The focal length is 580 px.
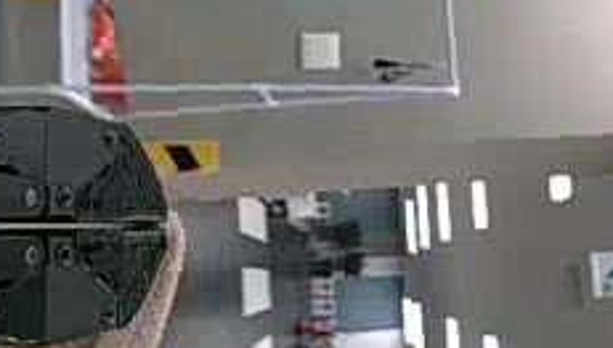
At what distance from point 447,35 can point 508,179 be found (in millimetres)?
905

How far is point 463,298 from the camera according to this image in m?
7.485

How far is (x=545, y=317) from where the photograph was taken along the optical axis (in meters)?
4.241

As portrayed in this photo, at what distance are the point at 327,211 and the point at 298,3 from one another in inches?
386.73

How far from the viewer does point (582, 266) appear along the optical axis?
3.509 metres

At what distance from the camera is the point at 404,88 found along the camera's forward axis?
1.733 m

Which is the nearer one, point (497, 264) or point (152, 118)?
point (152, 118)

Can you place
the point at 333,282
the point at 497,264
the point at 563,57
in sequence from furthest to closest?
the point at 333,282, the point at 497,264, the point at 563,57

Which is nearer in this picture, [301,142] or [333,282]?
[301,142]

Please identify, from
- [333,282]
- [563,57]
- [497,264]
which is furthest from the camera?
[333,282]

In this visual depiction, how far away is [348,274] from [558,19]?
979.8 centimetres

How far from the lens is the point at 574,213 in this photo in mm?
3631

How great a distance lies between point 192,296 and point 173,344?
0.572 m

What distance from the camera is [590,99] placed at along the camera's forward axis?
186.2cm

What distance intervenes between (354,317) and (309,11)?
982.9cm

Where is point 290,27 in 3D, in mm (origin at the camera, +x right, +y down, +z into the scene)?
(-48, -489, 2002)

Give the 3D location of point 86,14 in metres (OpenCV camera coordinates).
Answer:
(-0.648, -0.469, 1.816)

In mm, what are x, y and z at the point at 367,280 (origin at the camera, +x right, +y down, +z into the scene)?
(1231, 2125, 11311)

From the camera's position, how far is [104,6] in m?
1.852

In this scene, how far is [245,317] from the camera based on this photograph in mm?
6512

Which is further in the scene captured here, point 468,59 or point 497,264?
point 497,264

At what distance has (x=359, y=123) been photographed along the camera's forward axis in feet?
6.307

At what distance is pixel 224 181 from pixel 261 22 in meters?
0.633
